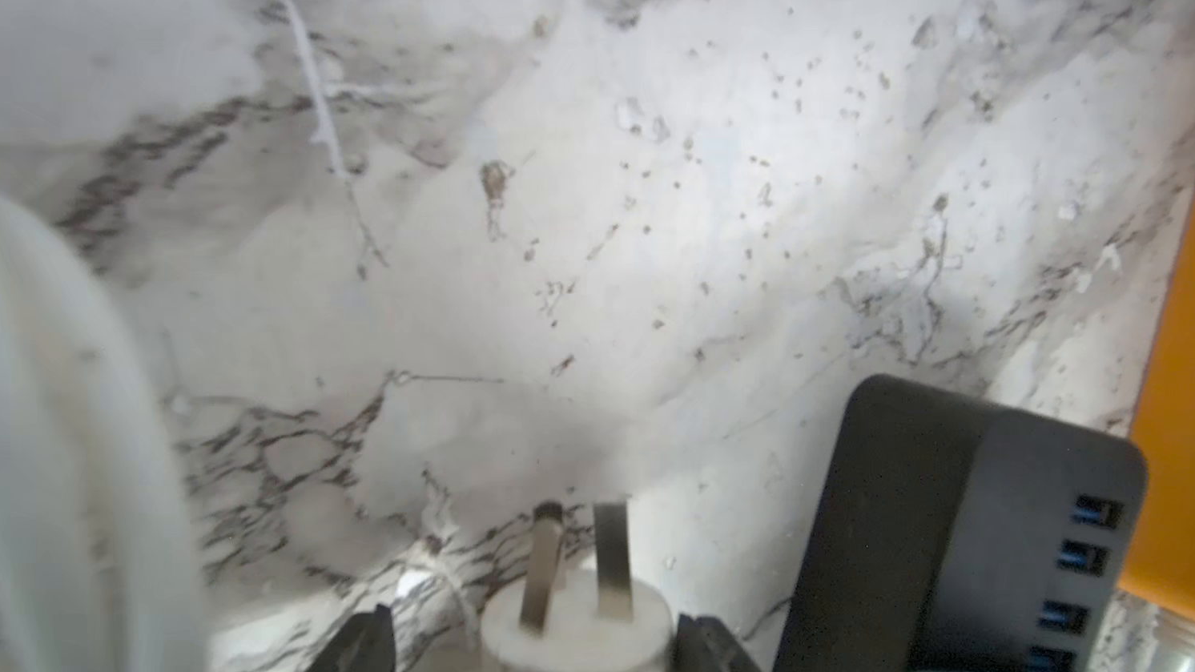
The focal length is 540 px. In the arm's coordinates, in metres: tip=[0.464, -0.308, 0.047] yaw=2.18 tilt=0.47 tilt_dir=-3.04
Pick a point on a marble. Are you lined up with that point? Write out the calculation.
Marble: at (585, 220)
Where the gripper would land: (530, 640)
Gap right in the picture ≈ 0.018 m
Gap up in the picture ≈ 0.071 m
Picture right, in the arm's axes = (cos(yaw), sin(yaw)) = (cos(2.18), sin(2.18)) = (-0.572, 0.820)
Picture up, in the arm's axes = (-sin(yaw), cos(yaw)) = (-0.820, -0.572)
Move = gap right × picture right + gap up × picture up = 0.018 × (-0.572, 0.820) + 0.071 × (-0.820, -0.572) = (-0.069, -0.026) m
New position = tip + move = (0.464, -0.308) + (-0.069, -0.026) = (0.395, -0.334) m
Length of the move = √((-0.069)² + (-0.026)²) = 0.074 m
Lined up (within 0.02 m)? 0.074 ≥ 0.02, so no
